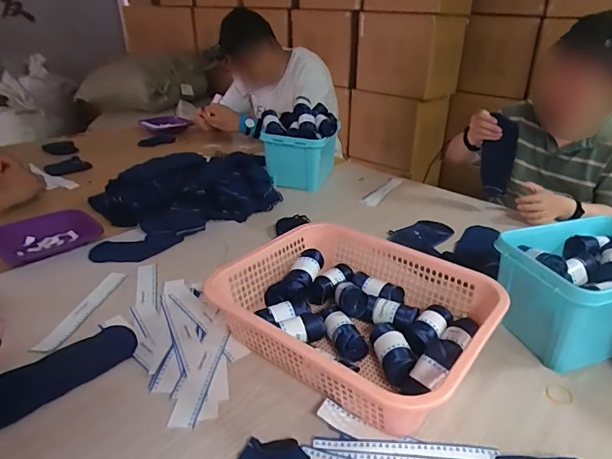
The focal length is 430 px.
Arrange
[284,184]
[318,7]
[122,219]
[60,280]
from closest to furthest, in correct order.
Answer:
[60,280] < [122,219] < [284,184] < [318,7]

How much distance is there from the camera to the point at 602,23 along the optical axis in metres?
1.089

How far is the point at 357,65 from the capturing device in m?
2.587

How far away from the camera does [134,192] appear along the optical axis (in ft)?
3.641

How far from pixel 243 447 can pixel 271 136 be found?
2.982ft

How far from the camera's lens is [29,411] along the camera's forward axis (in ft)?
1.945

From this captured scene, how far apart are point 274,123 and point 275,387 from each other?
34.54 inches

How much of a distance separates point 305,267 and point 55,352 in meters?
0.389

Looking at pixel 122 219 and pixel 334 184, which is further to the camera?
pixel 334 184

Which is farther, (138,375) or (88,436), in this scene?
(138,375)

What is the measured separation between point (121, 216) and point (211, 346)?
1.844 feet

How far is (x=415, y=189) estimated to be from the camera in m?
1.351

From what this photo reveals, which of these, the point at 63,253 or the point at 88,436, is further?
the point at 63,253

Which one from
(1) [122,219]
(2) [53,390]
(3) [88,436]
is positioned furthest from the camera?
(1) [122,219]

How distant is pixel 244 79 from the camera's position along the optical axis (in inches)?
79.52

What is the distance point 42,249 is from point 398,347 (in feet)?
2.673

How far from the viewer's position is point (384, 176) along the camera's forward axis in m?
1.428

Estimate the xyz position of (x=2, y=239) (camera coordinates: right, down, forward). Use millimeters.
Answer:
(-657, 22, 1007)

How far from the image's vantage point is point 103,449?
540 mm

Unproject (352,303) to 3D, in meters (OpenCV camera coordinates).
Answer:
(0.073, 0.114, 0.661)

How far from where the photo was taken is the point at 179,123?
1.891 metres

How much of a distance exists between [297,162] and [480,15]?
1872 millimetres

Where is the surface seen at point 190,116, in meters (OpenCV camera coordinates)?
(-0.560, -0.552, 2.178)
